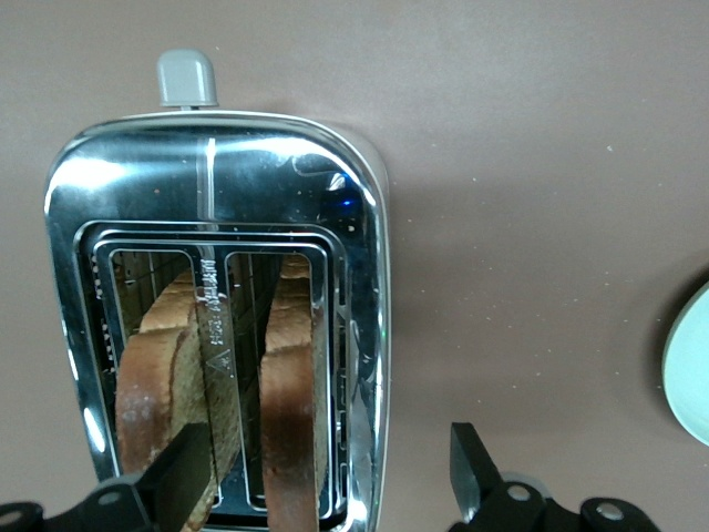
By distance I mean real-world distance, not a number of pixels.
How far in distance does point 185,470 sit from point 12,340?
1.317ft

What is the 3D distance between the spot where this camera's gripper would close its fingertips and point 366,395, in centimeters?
3.9

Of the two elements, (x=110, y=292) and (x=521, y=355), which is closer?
(x=110, y=292)

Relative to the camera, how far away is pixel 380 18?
31.4 cm

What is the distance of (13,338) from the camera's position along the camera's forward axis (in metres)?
0.41

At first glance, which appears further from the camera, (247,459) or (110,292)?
(247,459)

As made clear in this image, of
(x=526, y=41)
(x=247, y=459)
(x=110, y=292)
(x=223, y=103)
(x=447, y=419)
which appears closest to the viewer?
(x=110, y=292)

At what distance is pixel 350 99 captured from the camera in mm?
332

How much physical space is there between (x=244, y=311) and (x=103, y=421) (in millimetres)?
91

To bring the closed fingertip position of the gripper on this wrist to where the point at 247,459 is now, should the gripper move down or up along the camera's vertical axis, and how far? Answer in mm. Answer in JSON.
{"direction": "down", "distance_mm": 35}

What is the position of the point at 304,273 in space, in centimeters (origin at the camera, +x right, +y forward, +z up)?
(-2.6, 20.4, -0.1)

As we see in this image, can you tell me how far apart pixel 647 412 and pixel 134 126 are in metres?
0.46

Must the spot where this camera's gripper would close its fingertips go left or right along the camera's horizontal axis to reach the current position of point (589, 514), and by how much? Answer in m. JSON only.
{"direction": "right", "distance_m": 0.062}

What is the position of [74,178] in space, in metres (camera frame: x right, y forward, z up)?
(-0.117, 0.176, 0.038)

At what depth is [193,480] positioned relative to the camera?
0.14m

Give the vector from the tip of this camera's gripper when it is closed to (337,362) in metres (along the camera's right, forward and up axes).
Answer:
(0.001, 0.029, 0.021)

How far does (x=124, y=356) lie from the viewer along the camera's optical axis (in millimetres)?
159

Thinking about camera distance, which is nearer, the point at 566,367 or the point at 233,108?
the point at 233,108

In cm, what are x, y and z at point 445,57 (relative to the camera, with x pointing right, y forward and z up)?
(6.6, 31.9, 16.0)

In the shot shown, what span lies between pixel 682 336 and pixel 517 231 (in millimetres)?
169

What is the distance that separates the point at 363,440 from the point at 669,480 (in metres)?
0.39

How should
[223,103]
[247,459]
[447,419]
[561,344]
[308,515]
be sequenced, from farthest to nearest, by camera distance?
1. [447,419]
2. [561,344]
3. [223,103]
4. [247,459]
5. [308,515]

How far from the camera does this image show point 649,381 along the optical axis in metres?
0.39

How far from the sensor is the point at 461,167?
0.34 meters

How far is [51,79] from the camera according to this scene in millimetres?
340

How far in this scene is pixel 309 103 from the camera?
335mm

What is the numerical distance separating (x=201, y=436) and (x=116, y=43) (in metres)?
0.33
